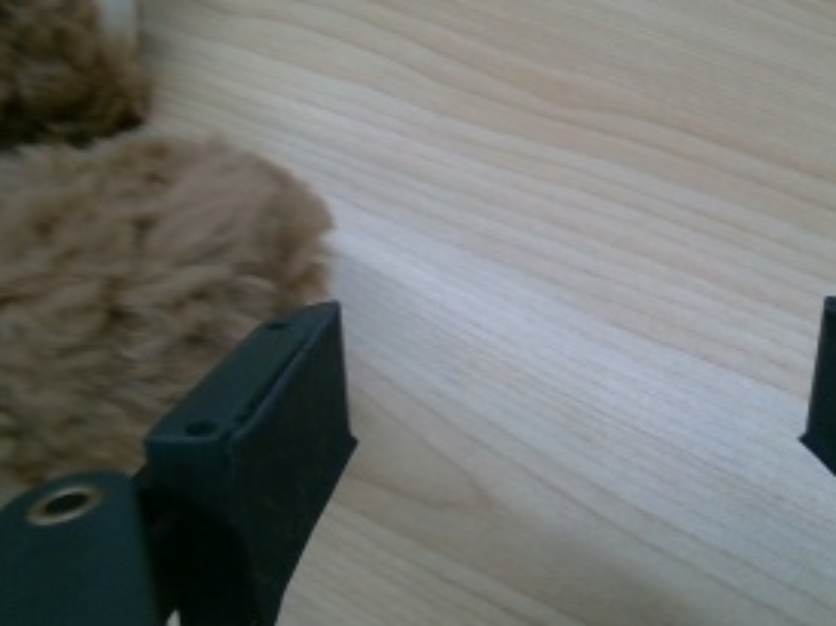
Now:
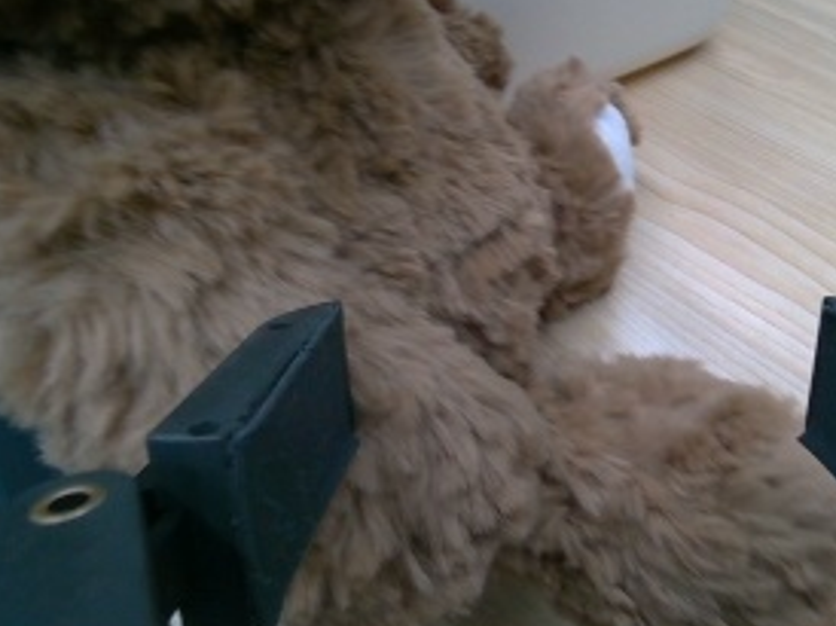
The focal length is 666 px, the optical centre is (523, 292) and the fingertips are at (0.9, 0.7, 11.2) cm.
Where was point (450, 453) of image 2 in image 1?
out of view
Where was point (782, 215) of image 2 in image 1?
[368, 5]
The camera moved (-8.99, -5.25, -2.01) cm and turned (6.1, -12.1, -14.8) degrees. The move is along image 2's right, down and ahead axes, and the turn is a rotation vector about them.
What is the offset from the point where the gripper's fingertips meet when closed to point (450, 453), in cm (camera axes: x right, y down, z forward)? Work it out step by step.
In image 1: out of view, so can't triangulate
Depth ≈ 12.0 cm
Right of the camera = (x - centre x) * depth / focal length = (450 - 523) * 12.0 / 666 = -1.3 cm
Down from the camera = (y - centre y) * depth / focal length = (453 - 292) * 12.0 / 666 = 2.9 cm
From the fingertips = (right, down, depth) - fingertips = (-1.3, 2.9, 12.0) - (0.9, 0.7, 11.2) = (-2.2, 2.2, 0.8) cm
Between the fingers? no
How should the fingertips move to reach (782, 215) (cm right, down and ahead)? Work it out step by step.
In image 1: (368, 5)
Lens distortion: small
With the camera's turn undone = (368, 5) rotated by (-6.1, 12.1, 14.8) degrees = (578, 78)
Parallax in x = 578 - 782 = -204 px
Pixels from centre = 578 - 523 = 55 px
Depth = (focal length * move right - pixels from centre * move ahead) / parallax = (666 * (-8.99) - 55 * (-2.01)) / (-204) = (-5987.34 - (-110.55)) / (-204) = -5876.79 / (-204) = 28.8 cm
Right of the camera = (x - centre x) * depth / focal length = (782 - 523) * 28.8 / 666 = 11.2 cm
Down from the camera = (y - centre y) * depth / focal length = (215 - 292) * 28.8 / 666 = -3.3 cm
From the fingertips = (right, down, depth) - fingertips = (11.2, -3.3, 28.8) - (0.9, 0.7, 11.2) = (10.3, -4.0, 17.6) cm
Between the fingers? no
